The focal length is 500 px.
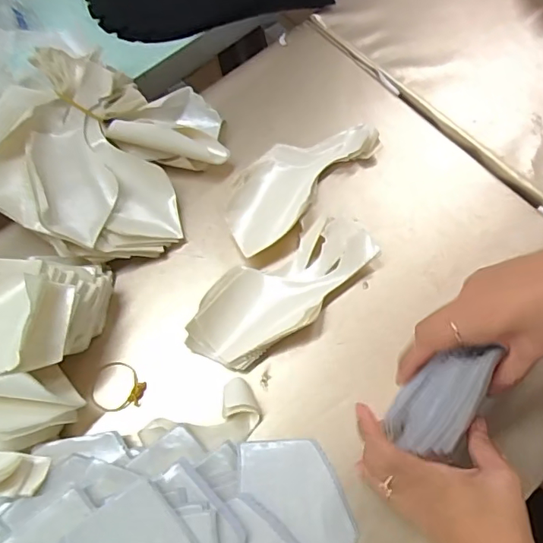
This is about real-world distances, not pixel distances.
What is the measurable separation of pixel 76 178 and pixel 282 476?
0.326 meters

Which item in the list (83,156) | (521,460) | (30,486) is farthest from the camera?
(83,156)

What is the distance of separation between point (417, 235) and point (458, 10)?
0.305 metres

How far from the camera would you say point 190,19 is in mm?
583

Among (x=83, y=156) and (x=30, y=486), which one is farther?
(x=83, y=156)

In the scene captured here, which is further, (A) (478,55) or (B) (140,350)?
(A) (478,55)

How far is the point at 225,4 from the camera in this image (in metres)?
0.587

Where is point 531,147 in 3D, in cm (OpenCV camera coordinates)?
(27.8, -13.2, 53.0)

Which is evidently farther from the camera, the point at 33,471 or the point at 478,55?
the point at 478,55

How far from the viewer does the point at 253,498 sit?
39.6 cm

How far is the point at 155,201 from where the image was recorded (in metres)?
0.505

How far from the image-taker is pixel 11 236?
1.720ft

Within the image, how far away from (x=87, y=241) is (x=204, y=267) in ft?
0.359

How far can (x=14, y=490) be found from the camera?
369mm

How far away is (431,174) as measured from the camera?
53.9 centimetres

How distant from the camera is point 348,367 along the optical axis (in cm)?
46.0

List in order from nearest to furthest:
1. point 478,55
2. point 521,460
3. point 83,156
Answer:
point 521,460 < point 83,156 < point 478,55

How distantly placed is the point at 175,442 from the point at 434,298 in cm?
27.6

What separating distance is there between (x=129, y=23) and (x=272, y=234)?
302 mm

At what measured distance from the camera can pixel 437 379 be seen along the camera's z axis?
0.353m

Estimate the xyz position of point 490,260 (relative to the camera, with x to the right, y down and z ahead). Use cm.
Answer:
(22.2, -1.1, 49.8)

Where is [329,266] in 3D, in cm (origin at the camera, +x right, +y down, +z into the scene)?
(5.7, -0.5, 48.6)

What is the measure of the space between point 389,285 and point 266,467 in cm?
20.7
